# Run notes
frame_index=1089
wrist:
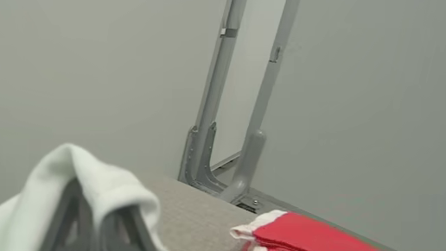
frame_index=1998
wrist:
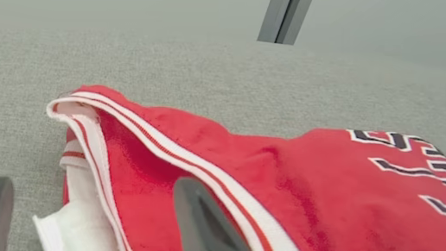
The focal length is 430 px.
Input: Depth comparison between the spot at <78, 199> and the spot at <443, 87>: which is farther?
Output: The spot at <443, 87> is the farther one.
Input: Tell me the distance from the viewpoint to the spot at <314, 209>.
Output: It's about 17.9cm away.
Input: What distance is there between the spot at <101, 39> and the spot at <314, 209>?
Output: It comes to 25.9cm.
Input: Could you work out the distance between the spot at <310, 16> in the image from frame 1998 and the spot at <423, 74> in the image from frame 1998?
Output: I'd say 37.6cm.
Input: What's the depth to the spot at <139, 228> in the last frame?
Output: I'd estimate 16.7cm.
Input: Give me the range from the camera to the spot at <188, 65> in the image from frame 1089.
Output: About 107.4cm.
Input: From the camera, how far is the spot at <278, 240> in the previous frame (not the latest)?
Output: Roughly 33.9cm.
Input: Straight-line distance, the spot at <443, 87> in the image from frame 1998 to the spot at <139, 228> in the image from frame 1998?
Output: Looks like 32.3cm.
